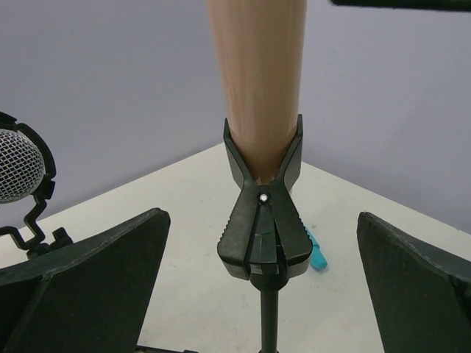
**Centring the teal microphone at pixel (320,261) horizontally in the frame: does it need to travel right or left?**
Left.

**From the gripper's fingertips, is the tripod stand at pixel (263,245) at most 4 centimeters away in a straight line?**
Yes.

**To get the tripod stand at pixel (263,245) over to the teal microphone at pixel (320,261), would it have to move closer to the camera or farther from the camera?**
Farther.

